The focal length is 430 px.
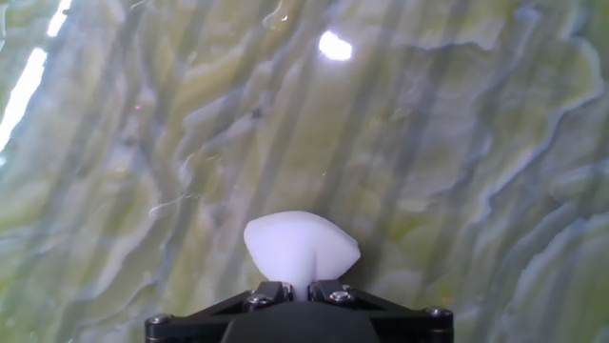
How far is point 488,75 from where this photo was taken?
0.937 ft

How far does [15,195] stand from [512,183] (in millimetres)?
316

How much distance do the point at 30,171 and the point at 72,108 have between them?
0.047m

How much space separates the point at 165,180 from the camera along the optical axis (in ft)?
0.899

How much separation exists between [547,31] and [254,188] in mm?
221

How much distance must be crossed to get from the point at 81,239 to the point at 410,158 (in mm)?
214

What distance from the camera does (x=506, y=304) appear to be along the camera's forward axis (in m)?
0.274

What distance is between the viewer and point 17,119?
0.274m

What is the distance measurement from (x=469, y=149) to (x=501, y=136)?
2.3 centimetres

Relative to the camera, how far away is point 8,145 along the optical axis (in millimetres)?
272

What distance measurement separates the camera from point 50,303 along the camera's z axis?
265 millimetres

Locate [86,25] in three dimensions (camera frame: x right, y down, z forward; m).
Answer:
(-0.144, -0.092, 0.280)

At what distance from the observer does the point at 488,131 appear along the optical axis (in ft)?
0.927

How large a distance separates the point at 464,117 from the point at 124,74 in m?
0.223

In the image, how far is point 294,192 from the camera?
0.276 metres

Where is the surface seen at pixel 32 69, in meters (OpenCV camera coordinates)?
(-0.176, -0.063, 0.277)

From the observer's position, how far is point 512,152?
28.2cm

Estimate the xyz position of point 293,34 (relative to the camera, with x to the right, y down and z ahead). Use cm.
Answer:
(-0.9, -8.8, 28.4)
